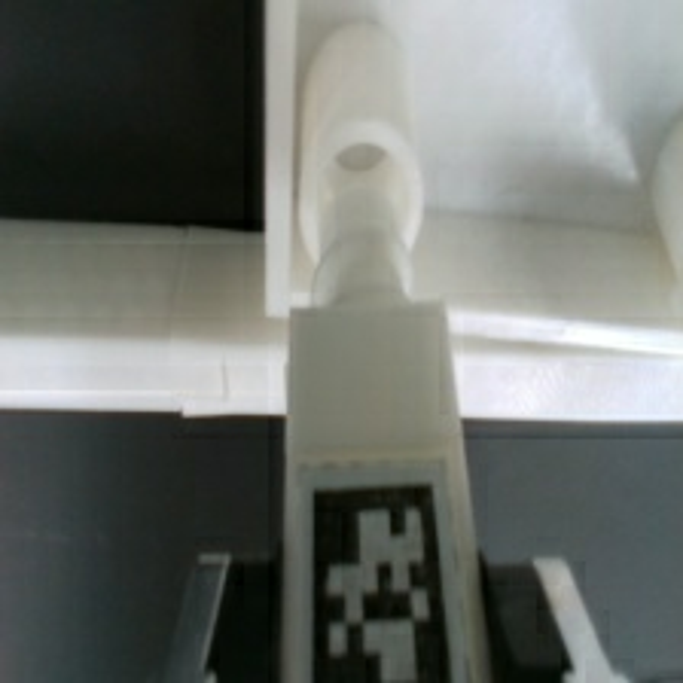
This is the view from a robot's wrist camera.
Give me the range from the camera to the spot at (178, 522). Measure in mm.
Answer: 260
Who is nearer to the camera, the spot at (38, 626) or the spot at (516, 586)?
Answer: spot at (516, 586)
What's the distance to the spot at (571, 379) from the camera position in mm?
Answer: 166
